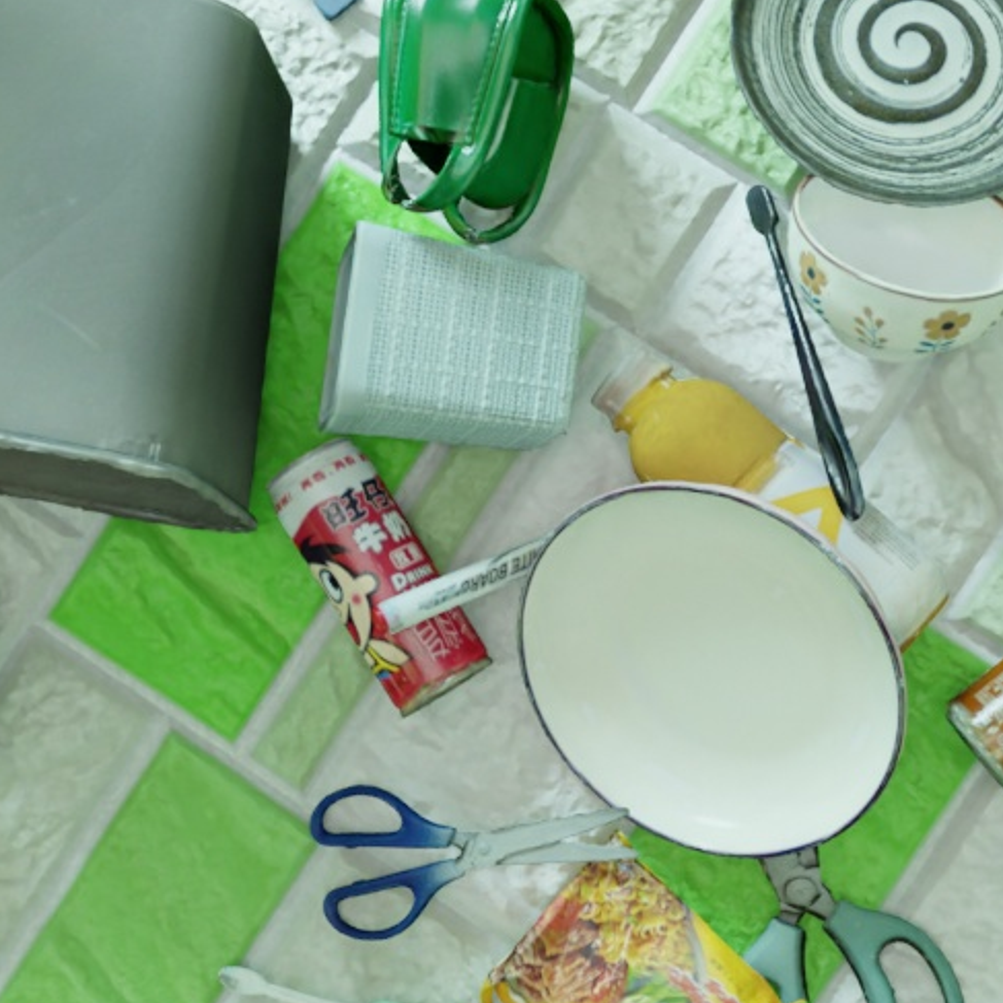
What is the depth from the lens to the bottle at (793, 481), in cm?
89.6
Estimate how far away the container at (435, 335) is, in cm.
89.5
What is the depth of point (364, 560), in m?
0.898
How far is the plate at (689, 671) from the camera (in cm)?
87.9
